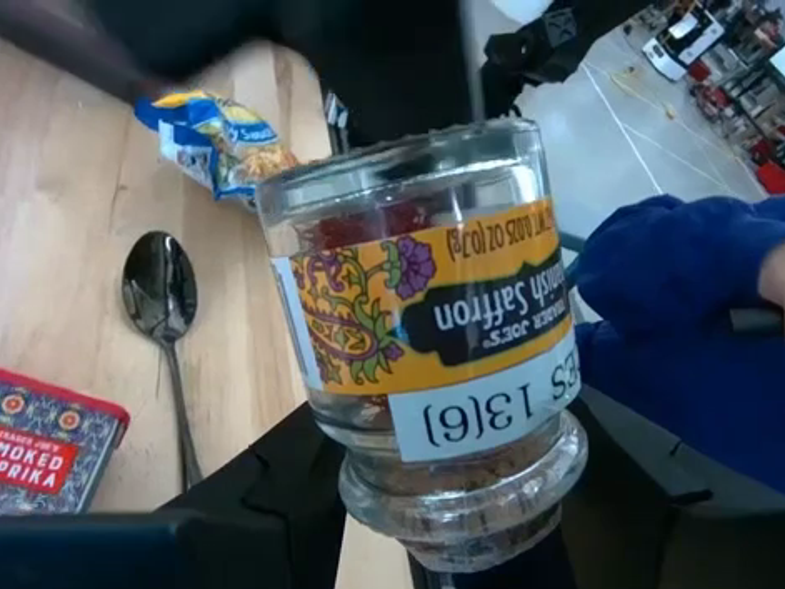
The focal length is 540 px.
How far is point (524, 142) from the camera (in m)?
0.07
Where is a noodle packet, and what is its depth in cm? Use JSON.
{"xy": [219, 142], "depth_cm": 34.9}
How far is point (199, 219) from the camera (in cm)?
39.4
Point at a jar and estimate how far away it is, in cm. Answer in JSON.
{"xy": [409, 224], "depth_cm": 6.2}
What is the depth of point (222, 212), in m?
0.41
